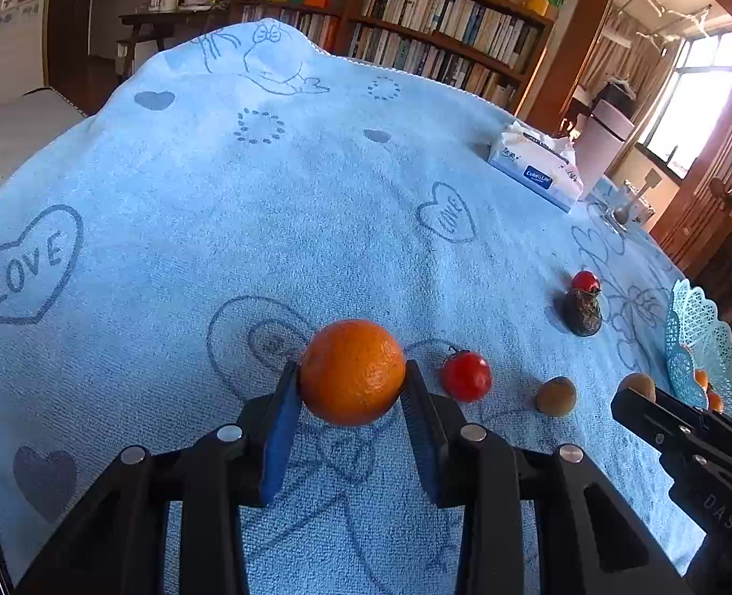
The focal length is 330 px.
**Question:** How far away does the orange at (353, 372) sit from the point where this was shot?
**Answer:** Around 10.0 centimeters

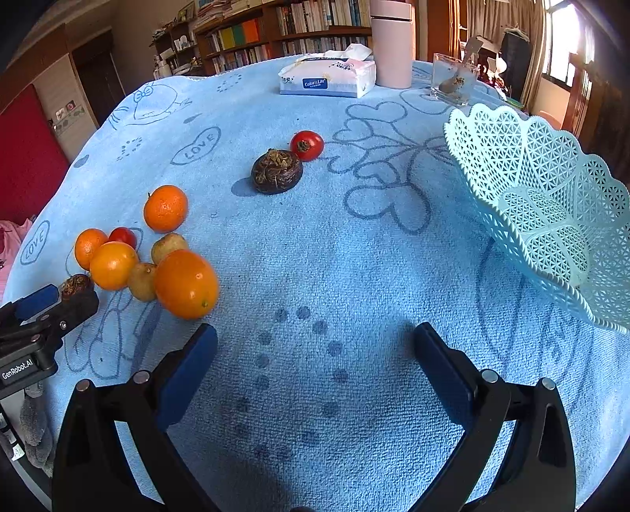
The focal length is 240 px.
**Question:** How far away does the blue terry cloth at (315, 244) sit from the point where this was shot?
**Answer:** Around 14.5 centimeters

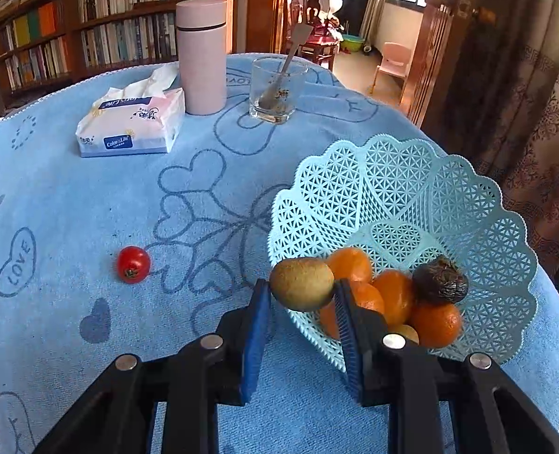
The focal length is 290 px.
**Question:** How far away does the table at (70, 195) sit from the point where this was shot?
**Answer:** Around 25.6 centimeters

